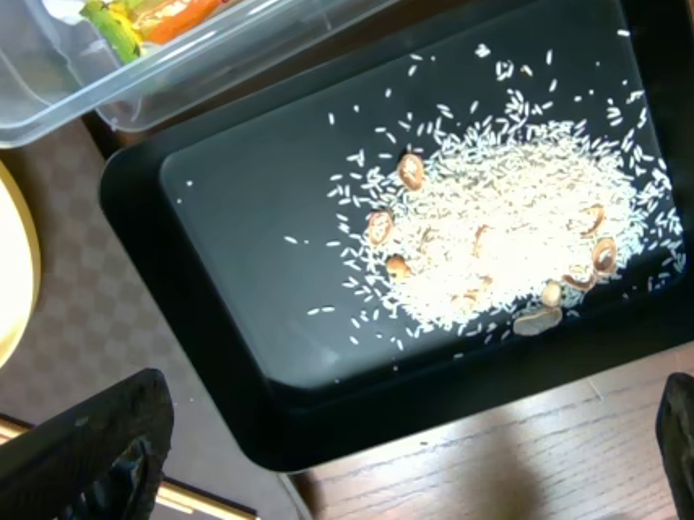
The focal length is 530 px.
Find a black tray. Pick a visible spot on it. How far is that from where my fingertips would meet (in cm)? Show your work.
Where the fingertips would meet: at (407, 418), depth ≈ 9.5 cm
Black tray: at (317, 398), depth ≈ 31.4 cm
Forward = object depth - fingertip depth = 31.4 - 9.5 = 21.9 cm
Right of the fingertips ≈ -5.4 cm
Down from the fingertips ≈ 6.9 cm
Distance = sqrt(forward^2 + right^2 + down^2) = sqrt(21.9^2 + (-5.4)^2 + 6.9^2) = 23.6 cm
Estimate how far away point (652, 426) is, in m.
0.320
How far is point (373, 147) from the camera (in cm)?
27.0
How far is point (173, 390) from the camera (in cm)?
31.2
